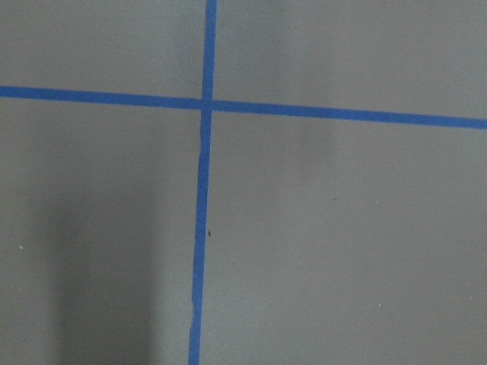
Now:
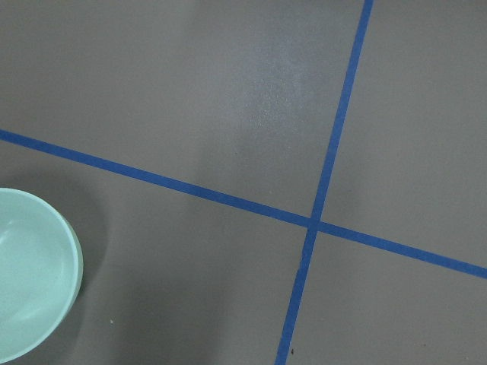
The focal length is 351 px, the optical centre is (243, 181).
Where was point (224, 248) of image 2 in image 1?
[117, 149]
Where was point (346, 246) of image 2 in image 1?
[244, 120]
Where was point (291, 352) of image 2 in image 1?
[208, 234]
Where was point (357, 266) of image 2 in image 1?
[259, 138]
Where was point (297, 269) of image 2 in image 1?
[199, 154]
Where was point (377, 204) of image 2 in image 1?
[270, 70]
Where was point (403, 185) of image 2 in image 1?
[294, 43]
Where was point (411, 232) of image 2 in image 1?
[308, 91]
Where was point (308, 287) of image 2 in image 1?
[213, 169]
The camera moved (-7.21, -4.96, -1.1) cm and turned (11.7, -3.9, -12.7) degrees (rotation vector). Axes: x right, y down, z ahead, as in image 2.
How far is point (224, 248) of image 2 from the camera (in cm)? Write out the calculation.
In image 1: (117, 149)
Lens distortion: small
Corrected for the turn = (117, 149) rotated by (-11.7, 3.9, 12.7) degrees = (146, 197)
Disparity in x = 146 - 224 = -78 px
Pixels from centre = 146 - 243 = -97 px
Depth = (focal length × move right - pixels from centre × move ahead) / disparity = (351 × (-7.21) - (-97) × (-1.1)) / (-78) = (-2530.71 - 106.7) / (-78) = -2637.41 / (-78) = 33.8 cm
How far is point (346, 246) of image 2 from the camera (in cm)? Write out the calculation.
In image 1: (244, 120)
Lens distortion: small
Corrected for the turn = (244, 120) rotated by (-11.7, 3.9, 12.7) degrees = (273, 196)
Disparity in x = 273 - 346 = -73 px
Pixels from centre = 273 - 243 = 30 px
Depth = (focal length × move right - pixels from centre × move ahead) / disparity = (351 × (-7.21) - 30 × (-1.1)) / (-73) = (-2530.71 - (-33)) / (-73) = -2497.71 / (-73) = 34.2 cm
